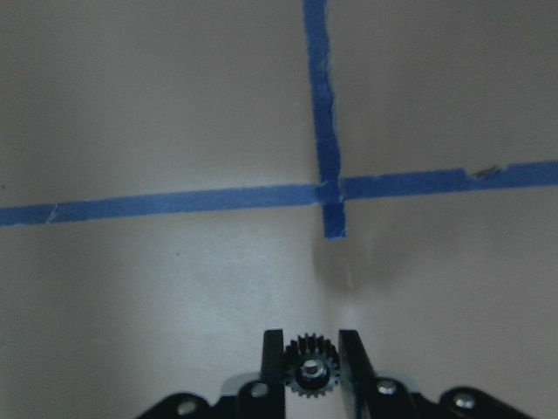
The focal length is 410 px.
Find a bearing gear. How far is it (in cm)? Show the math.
Pixel: (310, 355)
Opposite edges: (311, 335), (311, 394)
Size in the image = 394 − 335 = 59 px
Actual size ≈ 2.0 cm
Depth = focal length × actual size / size in the image = 410 × 2.0 / 59 = 13.9 cm
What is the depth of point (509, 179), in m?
0.164
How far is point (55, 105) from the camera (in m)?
0.188
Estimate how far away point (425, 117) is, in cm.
16.4
